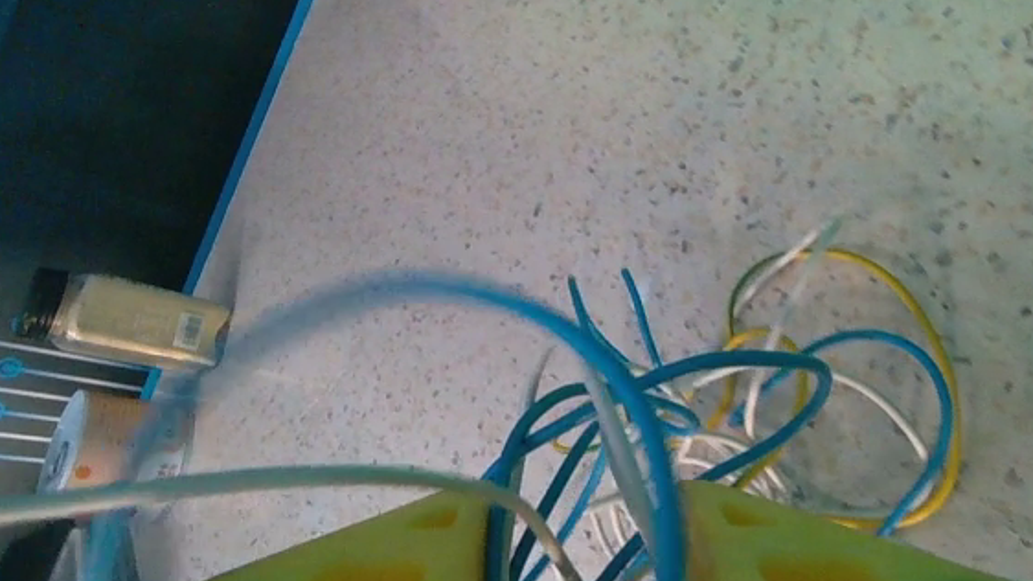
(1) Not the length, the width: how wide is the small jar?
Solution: 0.045 meters
